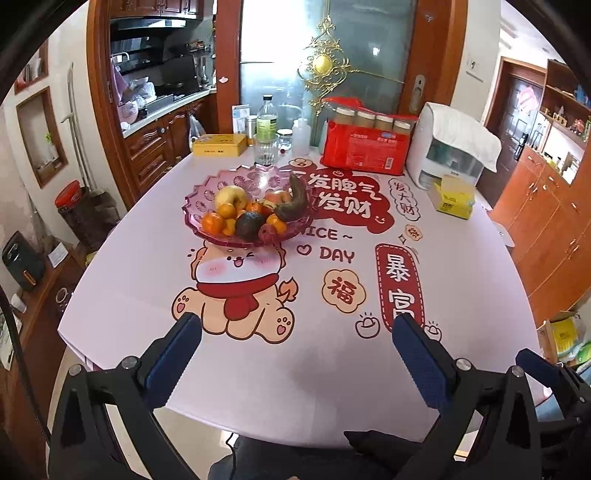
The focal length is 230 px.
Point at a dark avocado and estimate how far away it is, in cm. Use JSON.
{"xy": [249, 222], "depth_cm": 40.4}
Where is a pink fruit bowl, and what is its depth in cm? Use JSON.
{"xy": [257, 180], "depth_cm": 53.5}
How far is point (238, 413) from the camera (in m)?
0.247
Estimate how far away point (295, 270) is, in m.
0.418
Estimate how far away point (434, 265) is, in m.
0.448
